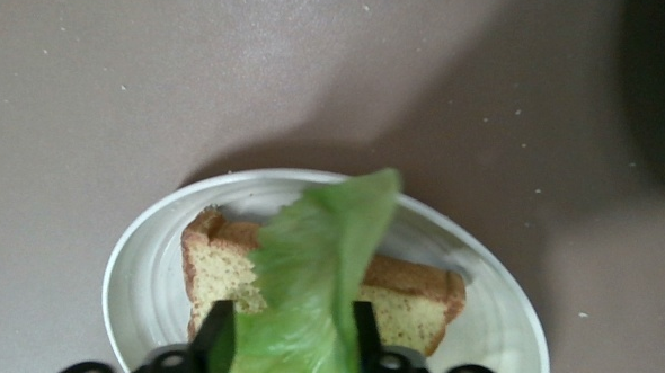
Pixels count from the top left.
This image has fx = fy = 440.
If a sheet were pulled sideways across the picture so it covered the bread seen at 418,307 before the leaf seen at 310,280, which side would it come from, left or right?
right
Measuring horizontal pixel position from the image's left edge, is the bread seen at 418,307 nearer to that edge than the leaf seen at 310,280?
no
